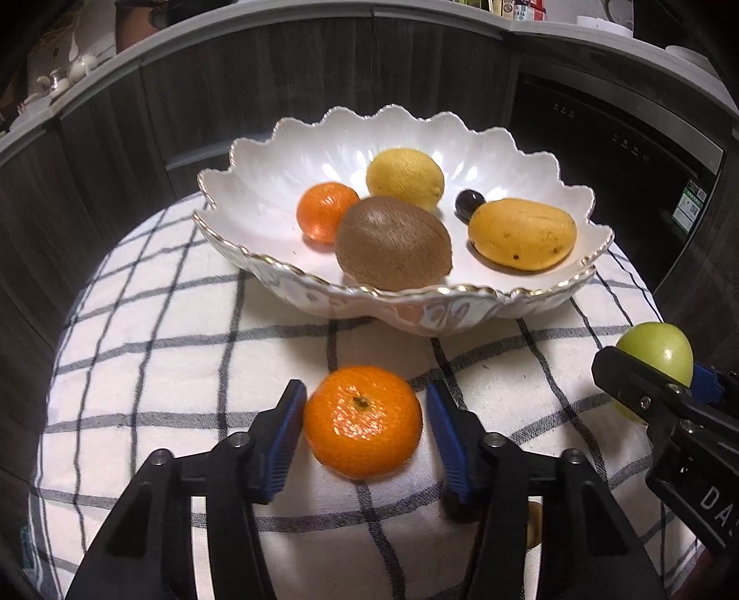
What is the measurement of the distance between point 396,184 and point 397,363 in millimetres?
120

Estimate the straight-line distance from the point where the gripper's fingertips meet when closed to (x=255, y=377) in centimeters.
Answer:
6.0

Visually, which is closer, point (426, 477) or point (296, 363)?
point (426, 477)

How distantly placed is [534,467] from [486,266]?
0.146 meters

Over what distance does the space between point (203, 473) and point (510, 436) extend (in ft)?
0.438

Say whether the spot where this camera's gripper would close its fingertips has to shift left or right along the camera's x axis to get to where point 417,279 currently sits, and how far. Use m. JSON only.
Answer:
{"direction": "right", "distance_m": 0.026}

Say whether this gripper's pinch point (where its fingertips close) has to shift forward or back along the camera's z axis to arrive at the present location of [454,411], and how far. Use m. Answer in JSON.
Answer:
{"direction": "back", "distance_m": 0.036}

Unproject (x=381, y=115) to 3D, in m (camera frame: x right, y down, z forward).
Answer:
(0.017, -0.221, 0.259)

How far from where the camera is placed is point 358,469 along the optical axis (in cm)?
9.2

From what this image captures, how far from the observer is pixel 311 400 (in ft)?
0.347

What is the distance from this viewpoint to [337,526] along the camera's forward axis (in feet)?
0.315

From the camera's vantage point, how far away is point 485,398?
0.442ft

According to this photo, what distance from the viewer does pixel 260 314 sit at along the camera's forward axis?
0.168 m

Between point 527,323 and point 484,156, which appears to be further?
point 484,156

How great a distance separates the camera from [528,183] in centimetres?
20.9

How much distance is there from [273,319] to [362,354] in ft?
0.194

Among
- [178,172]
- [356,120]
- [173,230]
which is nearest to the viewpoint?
[173,230]

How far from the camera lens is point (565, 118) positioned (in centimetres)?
40.6

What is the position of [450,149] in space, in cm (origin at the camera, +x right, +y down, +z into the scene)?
(8.9, -17.5, 25.6)

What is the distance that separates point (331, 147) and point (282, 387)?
0.776 ft

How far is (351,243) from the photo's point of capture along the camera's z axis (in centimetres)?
13.5

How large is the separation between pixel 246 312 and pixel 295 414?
0.094 metres

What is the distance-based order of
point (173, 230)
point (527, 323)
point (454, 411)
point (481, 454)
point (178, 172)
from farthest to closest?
point (178, 172) > point (173, 230) > point (527, 323) > point (454, 411) > point (481, 454)

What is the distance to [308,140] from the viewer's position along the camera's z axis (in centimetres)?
23.9

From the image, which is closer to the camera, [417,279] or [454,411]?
[454,411]

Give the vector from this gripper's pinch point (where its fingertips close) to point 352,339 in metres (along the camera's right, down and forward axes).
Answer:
(-0.008, -0.021, 0.027)

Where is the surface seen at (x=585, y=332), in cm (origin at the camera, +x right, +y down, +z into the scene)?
(15.7, 1.3, 15.8)
